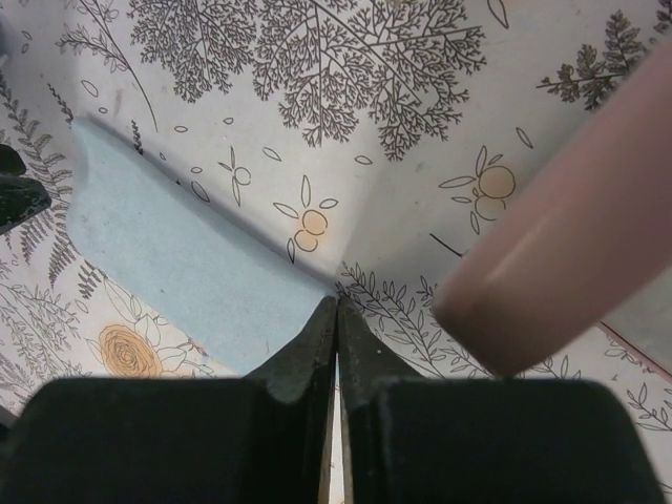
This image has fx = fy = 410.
the pink oblong case at (567, 243) vs the spot at (444, 21) nearer camera: the pink oblong case at (567, 243)
range to the spot at (217, 63): 0.14 metres
the spot at (476, 302) depth estimate: 0.05 metres
distance from camera to the spot at (93, 186): 0.18 metres
distance camera to the spot at (429, 134): 0.12 metres
